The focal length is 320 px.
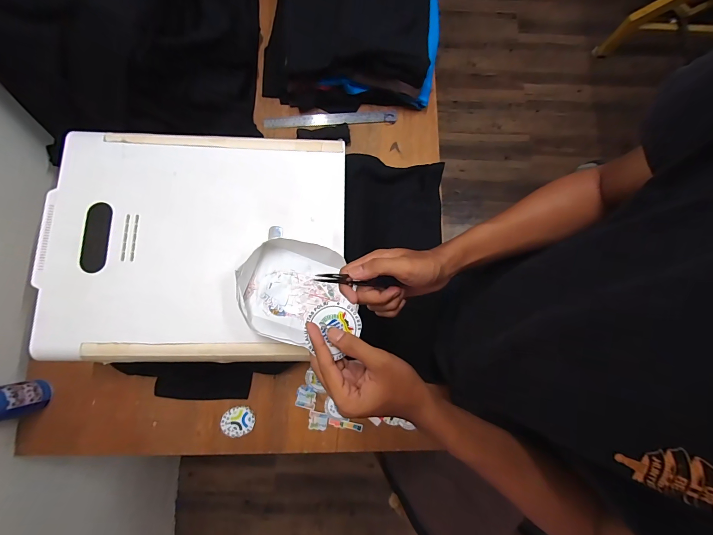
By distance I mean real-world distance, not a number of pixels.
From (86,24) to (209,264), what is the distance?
0.420m

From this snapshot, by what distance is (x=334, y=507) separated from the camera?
1341 mm

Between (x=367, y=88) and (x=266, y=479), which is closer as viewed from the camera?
(x=367, y=88)

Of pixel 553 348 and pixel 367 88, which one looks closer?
pixel 553 348

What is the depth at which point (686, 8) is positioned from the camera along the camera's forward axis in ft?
5.676

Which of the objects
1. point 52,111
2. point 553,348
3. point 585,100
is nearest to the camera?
point 553,348

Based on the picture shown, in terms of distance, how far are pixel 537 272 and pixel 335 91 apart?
62.7cm

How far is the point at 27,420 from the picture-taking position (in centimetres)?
65.5

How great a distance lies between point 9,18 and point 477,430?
2.791 feet

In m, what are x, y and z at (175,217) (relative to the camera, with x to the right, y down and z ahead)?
(-0.321, -0.088, 0.564)

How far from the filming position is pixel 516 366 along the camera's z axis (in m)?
0.352

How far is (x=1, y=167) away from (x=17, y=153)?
0.140 feet

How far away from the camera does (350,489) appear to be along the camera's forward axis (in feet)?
4.549

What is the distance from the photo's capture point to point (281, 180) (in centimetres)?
59.0

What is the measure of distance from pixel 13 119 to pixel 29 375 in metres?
0.546

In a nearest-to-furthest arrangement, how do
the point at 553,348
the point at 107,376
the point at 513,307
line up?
the point at 553,348, the point at 513,307, the point at 107,376

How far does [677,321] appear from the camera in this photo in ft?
0.811

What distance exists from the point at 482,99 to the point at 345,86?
1284mm

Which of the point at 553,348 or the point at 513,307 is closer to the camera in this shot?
the point at 553,348

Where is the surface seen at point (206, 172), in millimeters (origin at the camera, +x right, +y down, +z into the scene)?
(-270, -171, 572)

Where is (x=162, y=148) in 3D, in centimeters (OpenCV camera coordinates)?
(-34.8, -21.3, 56.9)

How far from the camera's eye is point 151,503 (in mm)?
1471

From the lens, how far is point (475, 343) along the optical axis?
0.433 m
